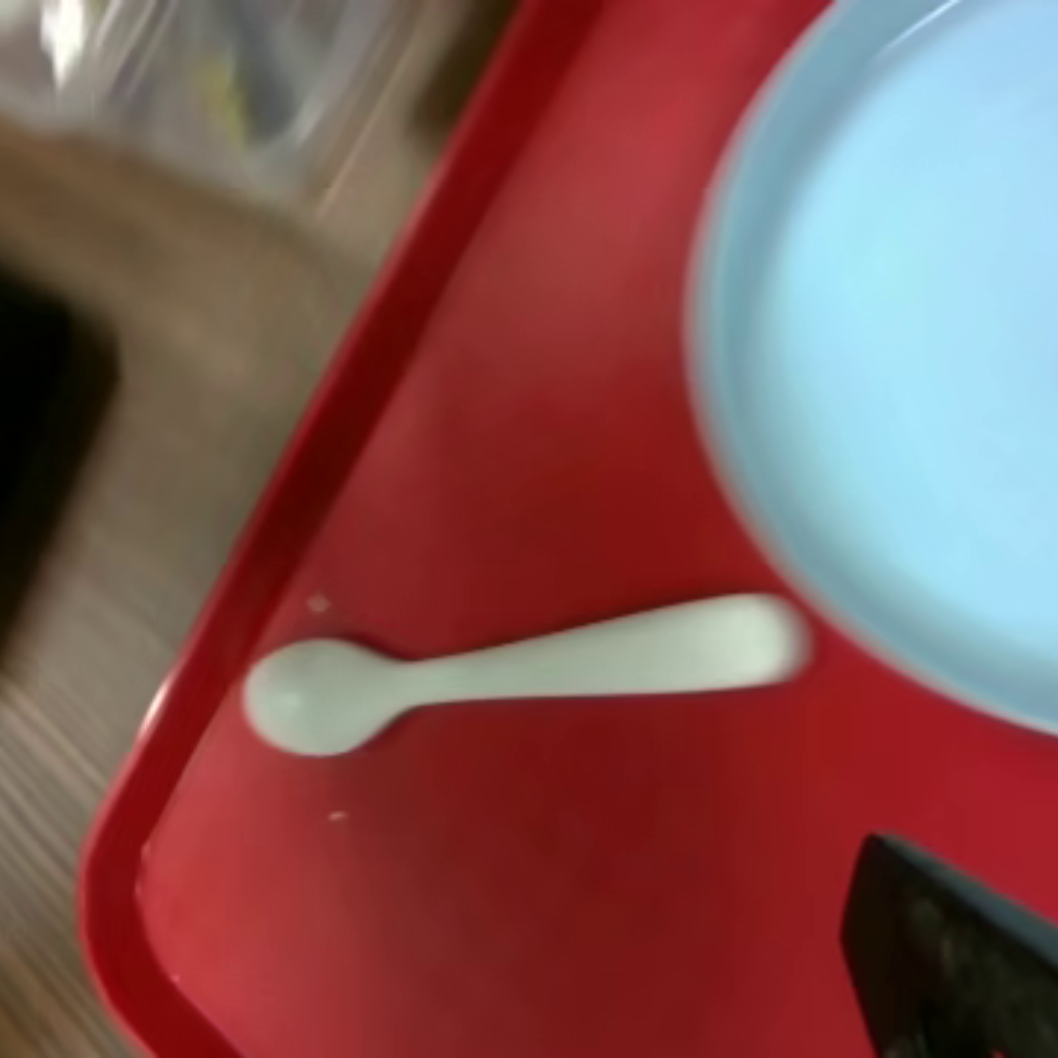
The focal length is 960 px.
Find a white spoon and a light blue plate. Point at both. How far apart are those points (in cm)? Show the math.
White spoon: pixel (712, 645), depth: about 23.1 cm
Light blue plate: pixel (1024, 292), depth: about 21.1 cm
Offset in the image plane: about 10.3 cm
Depth offset = 23.1 - 21.1 = 2.0 cm
Distance = sqrt(offset in the image plane^2 + depth offset^2) = sqrt(10.3^2 + 2.0^2) = 10.5 cm
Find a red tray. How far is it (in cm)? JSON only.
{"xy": [542, 880], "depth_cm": 25.5}
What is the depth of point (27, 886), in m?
0.34
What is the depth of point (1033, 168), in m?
0.21
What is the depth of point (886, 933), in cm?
8.6
